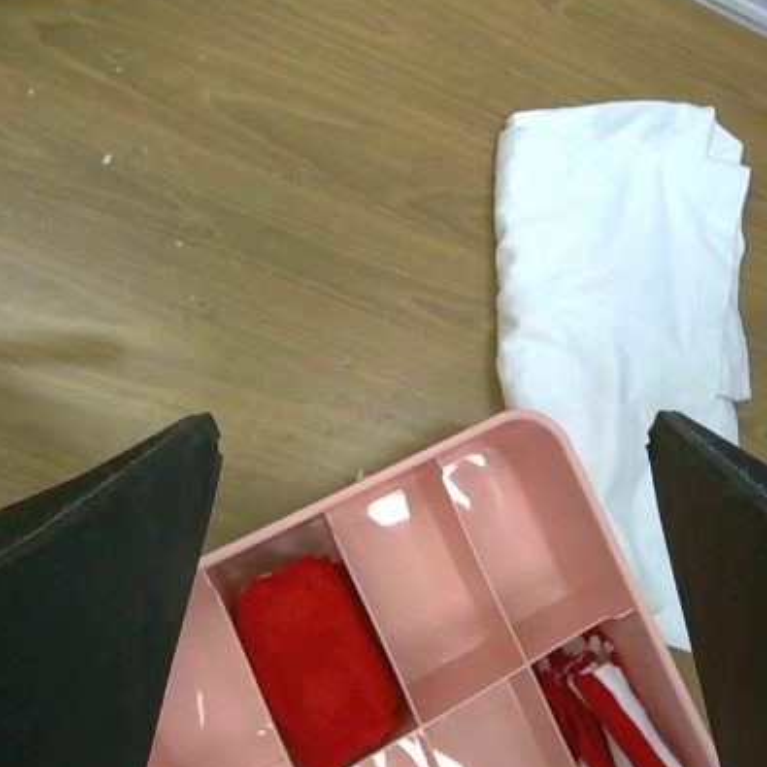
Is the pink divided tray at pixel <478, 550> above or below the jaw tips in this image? below
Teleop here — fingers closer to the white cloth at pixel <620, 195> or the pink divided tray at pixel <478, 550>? pink divided tray
